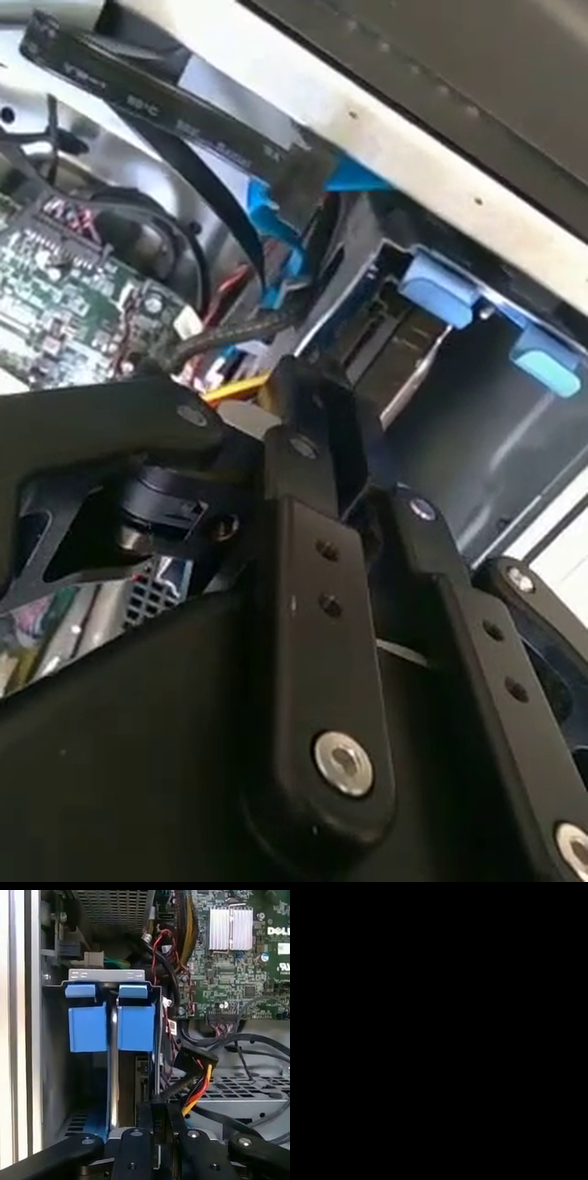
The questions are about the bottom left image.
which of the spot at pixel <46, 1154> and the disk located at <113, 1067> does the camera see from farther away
disk located at <113, 1067>

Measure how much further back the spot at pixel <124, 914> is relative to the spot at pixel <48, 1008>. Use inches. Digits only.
2.1

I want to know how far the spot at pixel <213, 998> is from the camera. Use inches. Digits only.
12.3

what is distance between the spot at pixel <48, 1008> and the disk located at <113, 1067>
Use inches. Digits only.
2.1

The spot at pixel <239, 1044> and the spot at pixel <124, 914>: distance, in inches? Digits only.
7.4

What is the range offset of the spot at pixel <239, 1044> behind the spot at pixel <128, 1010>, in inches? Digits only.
6.1

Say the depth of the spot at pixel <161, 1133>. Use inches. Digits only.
5.7

